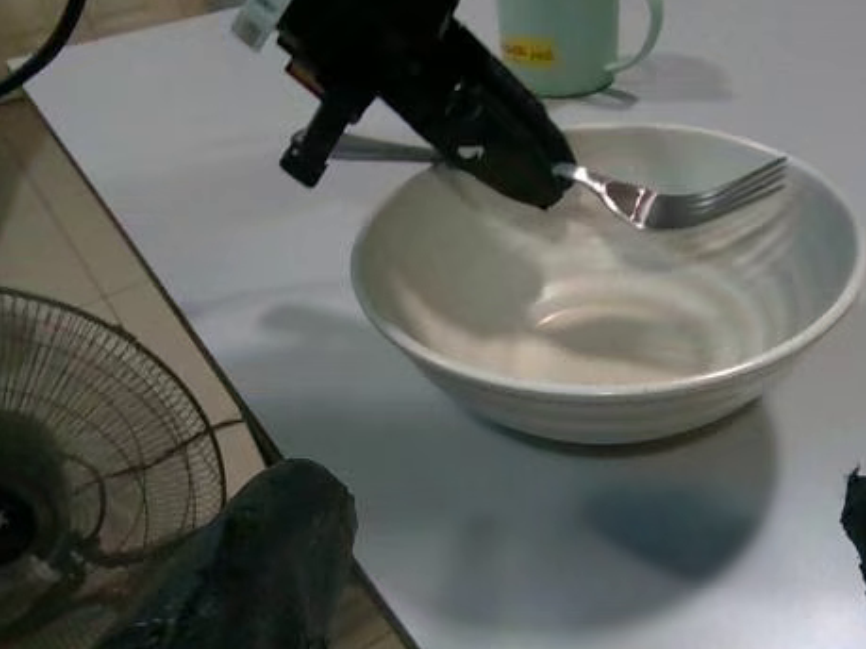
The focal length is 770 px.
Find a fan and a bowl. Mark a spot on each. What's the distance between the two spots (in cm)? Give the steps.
Fan: at (83, 455), depth ≈ 77.2 cm
Bowl: at (574, 325), depth ≈ 29.4 cm
Difference in the image plane ≈ 48.3 cm
Depth difference = 77.2 - 29.4 = 47.8 cm
Total distance = √(difference in the image plane² + depth difference²) = √(48.3² + 47.8²) = 68.0 cm
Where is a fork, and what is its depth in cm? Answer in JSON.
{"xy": [649, 210], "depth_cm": 28.1}
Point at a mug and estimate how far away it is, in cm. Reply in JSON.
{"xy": [557, 27], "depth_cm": 44.9}
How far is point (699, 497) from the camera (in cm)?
24.1
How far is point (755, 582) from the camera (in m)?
0.22
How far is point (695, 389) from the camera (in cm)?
20.2
